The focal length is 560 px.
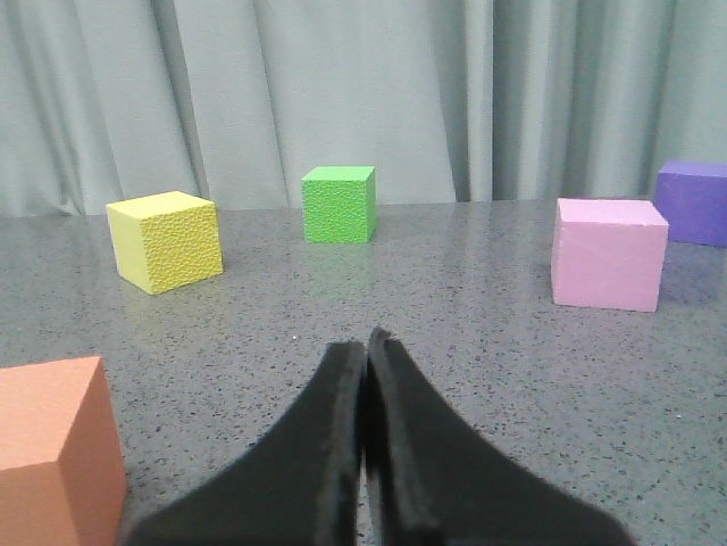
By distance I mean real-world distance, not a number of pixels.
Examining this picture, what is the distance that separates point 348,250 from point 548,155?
0.978 feet

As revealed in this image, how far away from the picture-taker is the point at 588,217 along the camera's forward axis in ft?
1.196

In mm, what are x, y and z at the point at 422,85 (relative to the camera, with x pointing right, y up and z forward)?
(63, 176, 609)

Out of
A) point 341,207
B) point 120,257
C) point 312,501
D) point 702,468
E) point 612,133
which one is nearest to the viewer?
point 312,501

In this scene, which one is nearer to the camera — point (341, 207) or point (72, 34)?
point (341, 207)

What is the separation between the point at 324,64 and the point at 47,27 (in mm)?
287

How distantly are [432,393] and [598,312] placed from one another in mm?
309

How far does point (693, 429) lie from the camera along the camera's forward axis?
0.830ft

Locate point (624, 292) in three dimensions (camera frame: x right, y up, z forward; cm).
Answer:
(16.8, -2.9, 36.4)

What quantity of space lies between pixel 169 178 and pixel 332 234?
23.5 cm

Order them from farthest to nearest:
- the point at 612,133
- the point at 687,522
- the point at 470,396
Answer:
the point at 612,133 → the point at 470,396 → the point at 687,522

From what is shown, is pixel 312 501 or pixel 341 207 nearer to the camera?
pixel 312 501

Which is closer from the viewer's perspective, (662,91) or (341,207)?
(341,207)

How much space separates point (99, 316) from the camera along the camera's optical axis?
1.262ft

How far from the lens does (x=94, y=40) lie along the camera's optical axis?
57.8 cm

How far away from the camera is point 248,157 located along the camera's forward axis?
62.5 cm

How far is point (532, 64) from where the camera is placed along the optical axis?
617mm

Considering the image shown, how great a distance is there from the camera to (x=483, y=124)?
626mm

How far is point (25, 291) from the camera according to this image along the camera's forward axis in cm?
43.3

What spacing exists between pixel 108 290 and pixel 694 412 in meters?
0.391

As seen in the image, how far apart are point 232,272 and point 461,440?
1.300 feet

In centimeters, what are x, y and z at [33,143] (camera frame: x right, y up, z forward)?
(-37.2, 11.7, 63.1)

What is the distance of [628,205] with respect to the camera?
38.7cm
